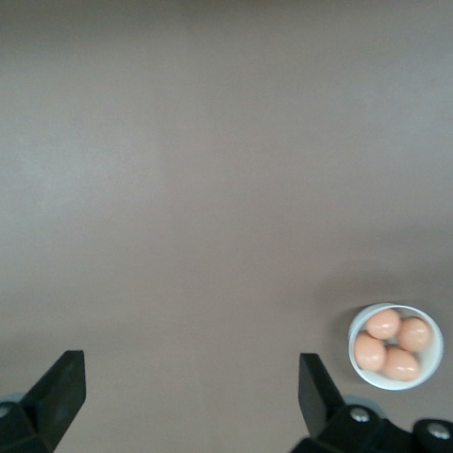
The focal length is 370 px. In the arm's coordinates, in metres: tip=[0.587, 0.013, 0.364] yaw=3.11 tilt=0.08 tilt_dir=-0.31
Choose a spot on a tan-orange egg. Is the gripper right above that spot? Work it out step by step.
Tan-orange egg: at (402, 367)
Going straight down, the gripper lands at: (228, 245)
Offset right in the picture ≈ 0.227 m
Offset up in the picture ≈ -0.153 m
Picture right, in the arm's axes = (cos(yaw), sin(yaw)) = (cos(3.11), sin(3.11)) = (-1.000, 0.032)
Picture up, in the arm's axes = (-sin(yaw), cos(yaw)) = (-0.032, -1.000)
Move = offset right * picture right + offset up * picture up = 0.227 * (-1.000, 0.032) + (-0.153) * (-0.032, -1.000) = (-0.222, 0.160) m
Goal = tip + move = (0.587, 0.013) + (-0.222, 0.160) = (0.365, 0.173) m
Distance to move = sqrt((-0.222)^2 + 0.160^2) = 0.274 m
Lined up (within 0.02 m)? 0.274 >= 0.02, so no
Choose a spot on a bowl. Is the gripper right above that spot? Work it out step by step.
Bowl: at (429, 358)
Going straight down, the gripper lands at: (228, 245)
Offset right in the picture ≈ 0.269 m
Offset up in the picture ≈ -0.146 m
Picture right, in the arm's axes = (cos(yaw), sin(yaw)) = (cos(3.11), sin(3.11)) = (-1.000, 0.032)
Picture up, in the arm's axes = (-sin(yaw), cos(yaw)) = (-0.032, -1.000)
Move = offset right * picture right + offset up * picture up = 0.269 * (-1.000, 0.032) + (-0.146) * (-0.032, -1.000) = (-0.264, 0.155) m
Goal = tip + move = (0.587, 0.013) + (-0.264, 0.155) = (0.323, 0.168) m
Distance to move = sqrt((-0.264)^2 + 0.155^2) = 0.306 m
Lined up (within 0.02 m)? 0.306 >= 0.02, so no
